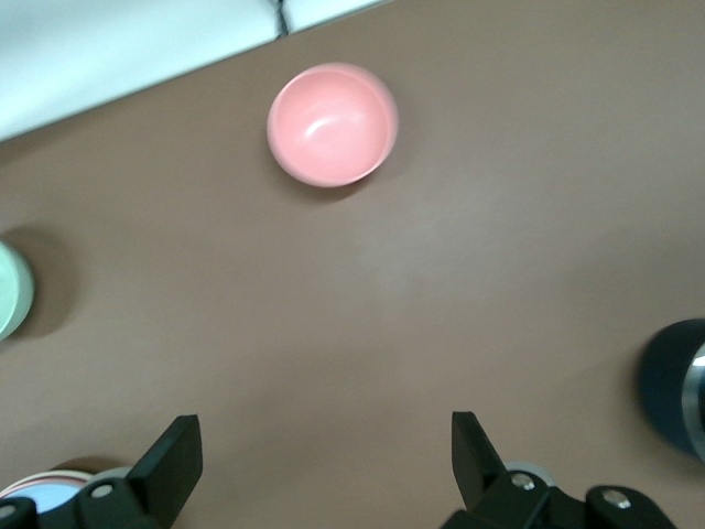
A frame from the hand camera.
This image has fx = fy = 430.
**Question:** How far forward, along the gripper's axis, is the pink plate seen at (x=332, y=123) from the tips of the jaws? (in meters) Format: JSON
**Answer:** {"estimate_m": 0.368}

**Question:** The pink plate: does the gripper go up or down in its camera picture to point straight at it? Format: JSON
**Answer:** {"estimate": "up"}

